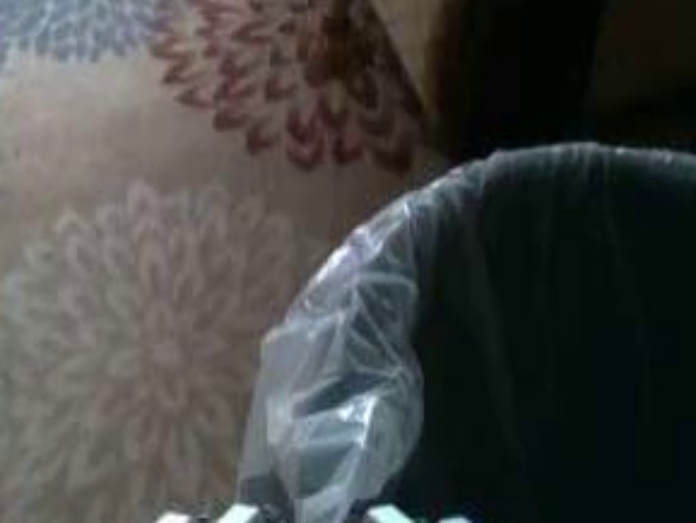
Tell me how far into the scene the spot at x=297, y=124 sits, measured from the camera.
116.4 cm.
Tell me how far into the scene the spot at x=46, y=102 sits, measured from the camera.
113.7 cm.
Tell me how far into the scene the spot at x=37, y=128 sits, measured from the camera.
110.1 cm.
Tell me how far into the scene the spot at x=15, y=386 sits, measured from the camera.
84.8 cm.
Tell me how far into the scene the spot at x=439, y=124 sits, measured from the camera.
109.7 cm.
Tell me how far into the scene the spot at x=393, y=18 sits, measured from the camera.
113.8 cm.
